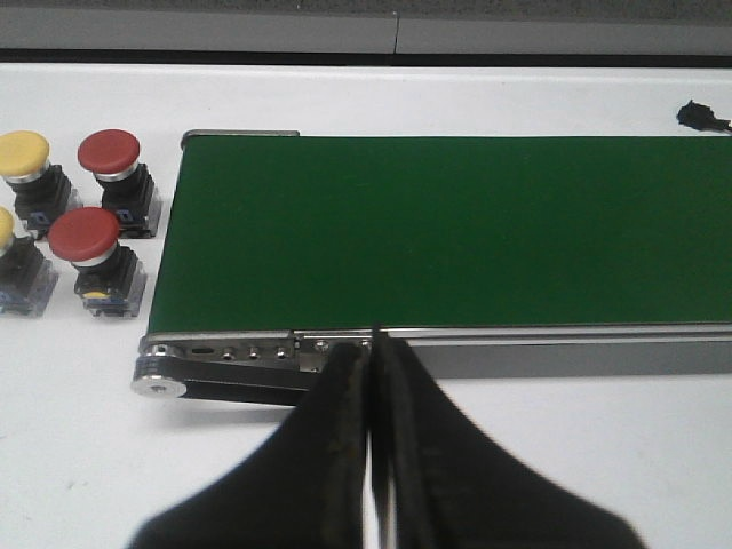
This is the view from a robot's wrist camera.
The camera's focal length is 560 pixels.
Q: is the red button at (108, 151) on the gripper's right side
Answer yes or no.
A: No.
Q: Please say distance from gripper finger tip until the yellow button at (24, 149). I need it in mm. Digits only.
A: 350
Q: How far in front of the tool tip does the red button at (108, 151) sit along the tool axis, ignoring sideways offset (mm)? Digits only.
A: 274
